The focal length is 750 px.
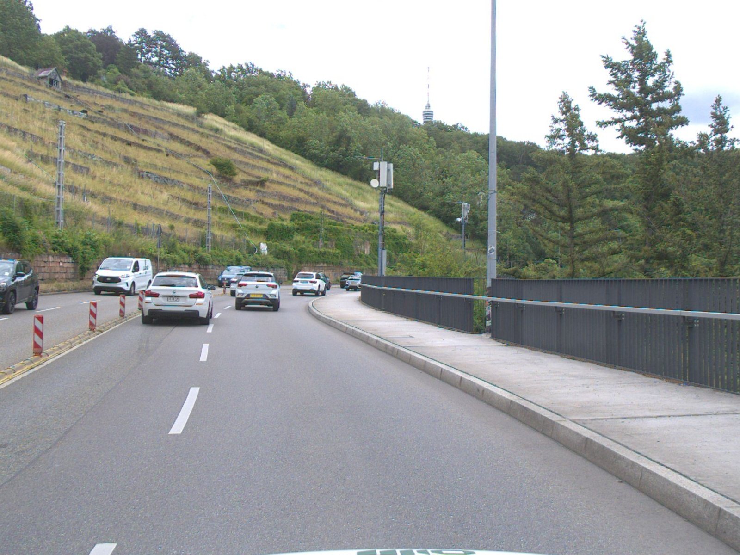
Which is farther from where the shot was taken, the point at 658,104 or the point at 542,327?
the point at 658,104

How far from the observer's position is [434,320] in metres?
21.7

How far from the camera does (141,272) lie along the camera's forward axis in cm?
4118

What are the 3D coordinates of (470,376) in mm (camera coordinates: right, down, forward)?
(1370, 1289, 10238)

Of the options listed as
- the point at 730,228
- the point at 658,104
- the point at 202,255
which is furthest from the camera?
the point at 202,255

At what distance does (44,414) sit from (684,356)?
7887 millimetres

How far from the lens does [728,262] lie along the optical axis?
2121cm

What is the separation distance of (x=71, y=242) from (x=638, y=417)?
1517 inches

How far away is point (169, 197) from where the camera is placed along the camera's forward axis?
254ft

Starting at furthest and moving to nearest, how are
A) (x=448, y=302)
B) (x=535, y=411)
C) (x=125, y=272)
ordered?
(x=125, y=272) → (x=448, y=302) → (x=535, y=411)

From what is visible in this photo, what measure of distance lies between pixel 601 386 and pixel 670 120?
14152 millimetres

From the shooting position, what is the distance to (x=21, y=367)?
11.3 meters

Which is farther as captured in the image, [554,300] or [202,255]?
[202,255]

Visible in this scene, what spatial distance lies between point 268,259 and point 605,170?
172 feet

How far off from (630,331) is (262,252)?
70486 millimetres

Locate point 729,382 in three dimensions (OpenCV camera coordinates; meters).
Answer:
(4.30, 1.20, 8.89)

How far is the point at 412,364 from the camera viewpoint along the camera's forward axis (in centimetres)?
1315

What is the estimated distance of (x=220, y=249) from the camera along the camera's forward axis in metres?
70.9

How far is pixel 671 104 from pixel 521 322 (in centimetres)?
1393

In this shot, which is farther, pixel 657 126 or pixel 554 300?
pixel 657 126

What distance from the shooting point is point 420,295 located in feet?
76.3

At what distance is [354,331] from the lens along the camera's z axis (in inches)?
761

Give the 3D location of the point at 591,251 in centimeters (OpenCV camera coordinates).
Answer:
(923, -104, 3098)
